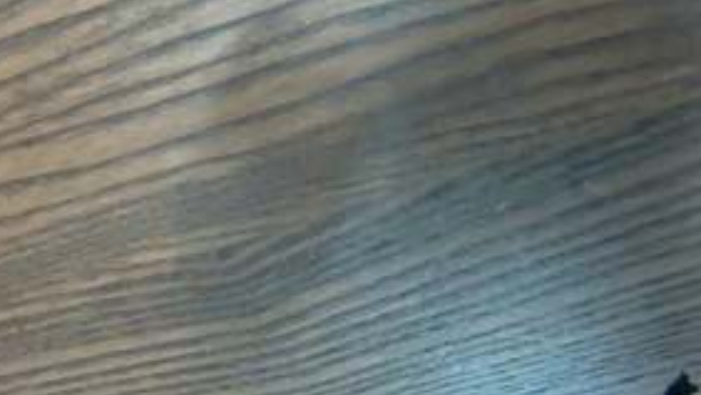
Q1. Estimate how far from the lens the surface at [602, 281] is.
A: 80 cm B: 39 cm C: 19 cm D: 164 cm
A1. C

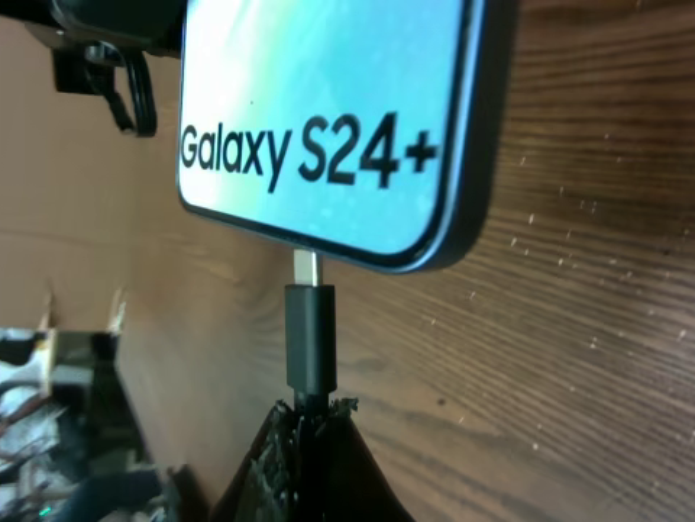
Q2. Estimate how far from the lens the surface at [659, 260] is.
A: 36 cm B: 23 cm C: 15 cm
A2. C

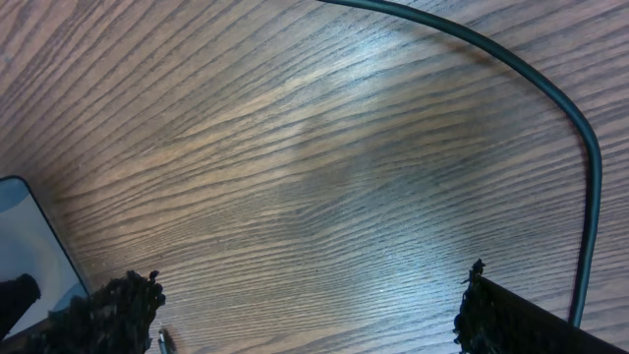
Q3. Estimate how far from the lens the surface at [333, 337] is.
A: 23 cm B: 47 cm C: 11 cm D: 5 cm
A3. A

